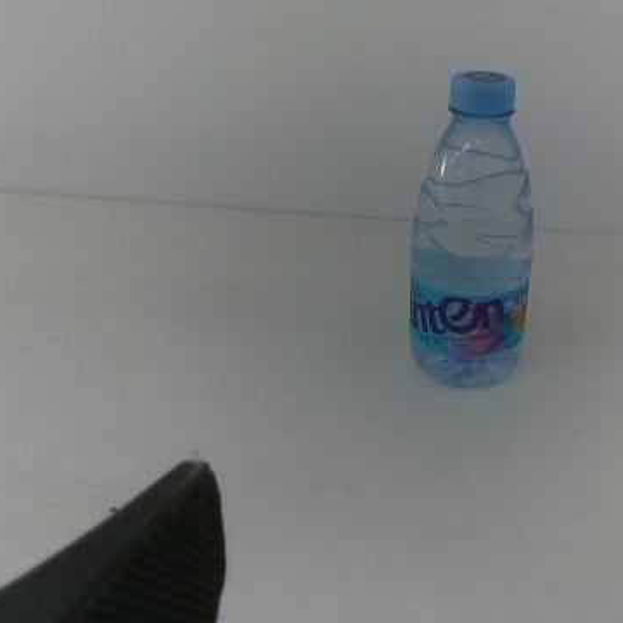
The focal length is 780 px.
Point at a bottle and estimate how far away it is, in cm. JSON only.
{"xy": [473, 222], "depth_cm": 39.1}
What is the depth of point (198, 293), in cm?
51.9
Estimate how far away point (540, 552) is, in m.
0.34
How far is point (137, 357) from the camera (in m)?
0.45
